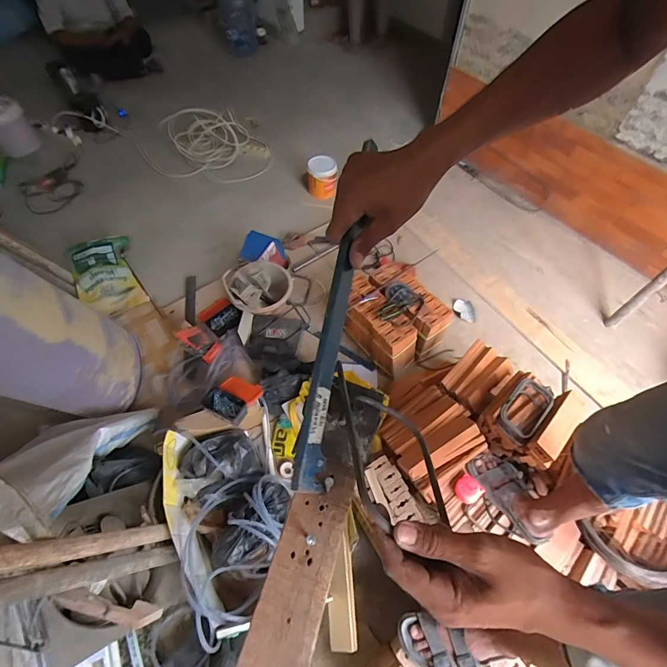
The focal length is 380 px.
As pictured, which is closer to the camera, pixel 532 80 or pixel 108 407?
pixel 532 80

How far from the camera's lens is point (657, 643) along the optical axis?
0.242 meters

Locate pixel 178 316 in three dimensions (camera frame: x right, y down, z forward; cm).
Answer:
(-67.9, -7.6, 165.2)

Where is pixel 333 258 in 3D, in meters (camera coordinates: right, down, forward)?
(0.001, -0.368, 1.856)

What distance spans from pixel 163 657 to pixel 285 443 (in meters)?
0.635

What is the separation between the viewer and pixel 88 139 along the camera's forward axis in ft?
7.177

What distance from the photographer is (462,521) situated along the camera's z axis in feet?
3.470

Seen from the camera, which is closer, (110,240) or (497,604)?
(497,604)

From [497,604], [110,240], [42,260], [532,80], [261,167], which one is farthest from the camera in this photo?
[261,167]

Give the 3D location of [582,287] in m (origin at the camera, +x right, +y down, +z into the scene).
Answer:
(1.168, -0.215, 1.772)

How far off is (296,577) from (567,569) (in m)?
1.020

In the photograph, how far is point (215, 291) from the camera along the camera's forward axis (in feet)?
5.600

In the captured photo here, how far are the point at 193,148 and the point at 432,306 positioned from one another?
1694 millimetres

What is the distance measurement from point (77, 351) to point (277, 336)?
666 millimetres

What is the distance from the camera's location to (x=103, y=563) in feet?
2.635

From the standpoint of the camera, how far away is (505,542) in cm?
27.0

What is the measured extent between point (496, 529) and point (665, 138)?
162.1cm

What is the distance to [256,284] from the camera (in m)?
1.458

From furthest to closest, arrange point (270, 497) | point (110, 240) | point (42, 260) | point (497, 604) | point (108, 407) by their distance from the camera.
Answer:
point (110, 240), point (42, 260), point (108, 407), point (270, 497), point (497, 604)

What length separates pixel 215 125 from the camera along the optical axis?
222.8 cm

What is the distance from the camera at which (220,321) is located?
1.547 m

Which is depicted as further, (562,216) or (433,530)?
(562,216)

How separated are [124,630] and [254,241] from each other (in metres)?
1.336
